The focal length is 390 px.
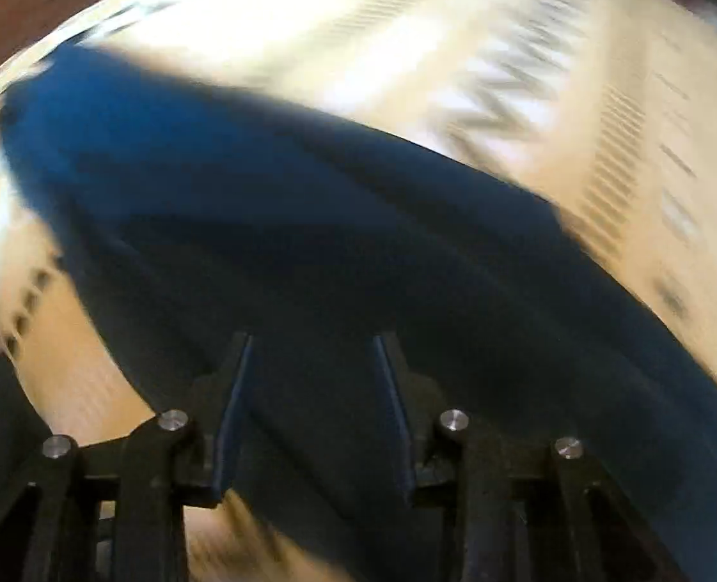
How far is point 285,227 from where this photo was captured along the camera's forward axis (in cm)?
22.9

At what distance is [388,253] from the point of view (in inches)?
8.69

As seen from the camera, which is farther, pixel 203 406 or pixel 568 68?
pixel 568 68

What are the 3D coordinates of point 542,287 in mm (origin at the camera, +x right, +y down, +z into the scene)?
(110, -1, 219)

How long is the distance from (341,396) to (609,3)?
2.509 feet

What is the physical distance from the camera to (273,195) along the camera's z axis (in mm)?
239

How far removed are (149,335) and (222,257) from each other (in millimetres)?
62

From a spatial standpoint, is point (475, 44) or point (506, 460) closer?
point (506, 460)

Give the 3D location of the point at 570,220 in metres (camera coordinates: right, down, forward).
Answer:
(0.143, -0.045, 0.237)

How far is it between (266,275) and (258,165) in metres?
0.083

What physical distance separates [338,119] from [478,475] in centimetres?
24.9

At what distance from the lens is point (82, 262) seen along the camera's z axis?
21.4cm

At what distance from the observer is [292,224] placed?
229 mm

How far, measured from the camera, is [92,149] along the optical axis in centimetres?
23.4

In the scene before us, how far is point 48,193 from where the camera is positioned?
212 mm

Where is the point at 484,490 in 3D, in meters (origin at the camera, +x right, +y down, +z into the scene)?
(0.025, 0.038, 0.066)

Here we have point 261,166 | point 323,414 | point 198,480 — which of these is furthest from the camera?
point 261,166

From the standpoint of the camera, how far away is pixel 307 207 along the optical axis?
0.768 ft

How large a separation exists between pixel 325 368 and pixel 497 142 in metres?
0.198

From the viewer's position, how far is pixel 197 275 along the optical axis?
214mm

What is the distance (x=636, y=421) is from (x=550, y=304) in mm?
92

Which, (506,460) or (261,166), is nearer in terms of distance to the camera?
(506,460)

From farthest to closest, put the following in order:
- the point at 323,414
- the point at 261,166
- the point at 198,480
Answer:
1. the point at 261,166
2. the point at 323,414
3. the point at 198,480
